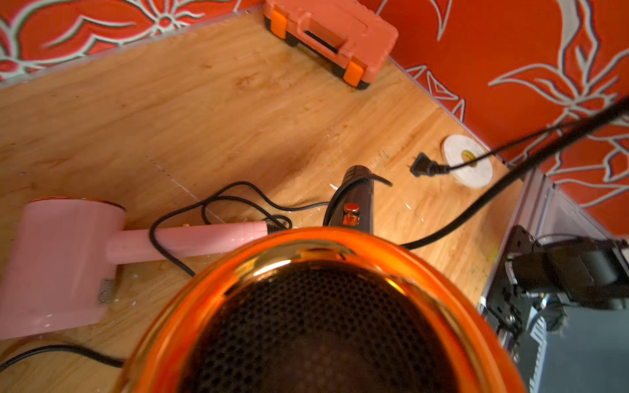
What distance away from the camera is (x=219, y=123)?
1.214 ft

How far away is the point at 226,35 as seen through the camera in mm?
453

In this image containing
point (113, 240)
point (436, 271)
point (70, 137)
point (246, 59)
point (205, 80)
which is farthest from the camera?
point (246, 59)

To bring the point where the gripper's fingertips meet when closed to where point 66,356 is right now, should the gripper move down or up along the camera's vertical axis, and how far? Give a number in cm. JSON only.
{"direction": "down", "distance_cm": 10.7}

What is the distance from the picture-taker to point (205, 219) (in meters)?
0.302

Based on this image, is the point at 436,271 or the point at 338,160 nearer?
the point at 436,271

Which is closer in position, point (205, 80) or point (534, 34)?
point (205, 80)

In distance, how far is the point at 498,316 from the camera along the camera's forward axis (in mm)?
368

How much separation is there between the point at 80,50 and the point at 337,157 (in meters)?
0.452

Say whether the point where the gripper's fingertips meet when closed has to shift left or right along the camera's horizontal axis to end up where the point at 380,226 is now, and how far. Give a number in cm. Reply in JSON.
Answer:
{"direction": "right", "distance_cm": 10.6}

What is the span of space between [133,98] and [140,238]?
239 millimetres

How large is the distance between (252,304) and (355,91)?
19.49 inches

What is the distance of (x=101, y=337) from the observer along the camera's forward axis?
235mm

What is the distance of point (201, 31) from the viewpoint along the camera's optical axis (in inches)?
17.31

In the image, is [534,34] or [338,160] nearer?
[338,160]

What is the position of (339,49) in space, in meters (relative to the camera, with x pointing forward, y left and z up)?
(0.468, -0.045, 0.279)

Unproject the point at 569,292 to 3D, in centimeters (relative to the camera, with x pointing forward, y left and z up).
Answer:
(32.8, -37.4, -14.3)

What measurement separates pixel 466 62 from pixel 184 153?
25.73 inches

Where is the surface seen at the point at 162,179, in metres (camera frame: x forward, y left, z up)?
(0.312, 0.220, 0.014)

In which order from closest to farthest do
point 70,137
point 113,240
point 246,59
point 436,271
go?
point 436,271
point 113,240
point 70,137
point 246,59

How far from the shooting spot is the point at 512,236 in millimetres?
442

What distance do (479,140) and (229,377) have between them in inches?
27.61

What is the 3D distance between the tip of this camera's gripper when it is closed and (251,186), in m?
0.272

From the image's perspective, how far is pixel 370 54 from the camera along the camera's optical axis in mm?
465

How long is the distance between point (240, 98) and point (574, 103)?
0.681 meters

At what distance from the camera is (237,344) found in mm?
63

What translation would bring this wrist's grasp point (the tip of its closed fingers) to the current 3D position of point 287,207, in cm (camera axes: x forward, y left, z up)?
(24.8, 4.7, 2.5)
